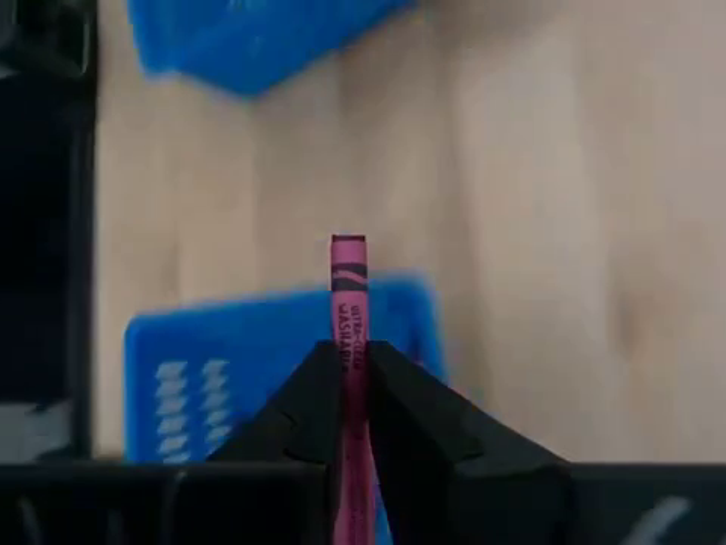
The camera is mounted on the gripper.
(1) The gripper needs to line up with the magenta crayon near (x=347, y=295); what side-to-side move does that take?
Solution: Left: 4mm
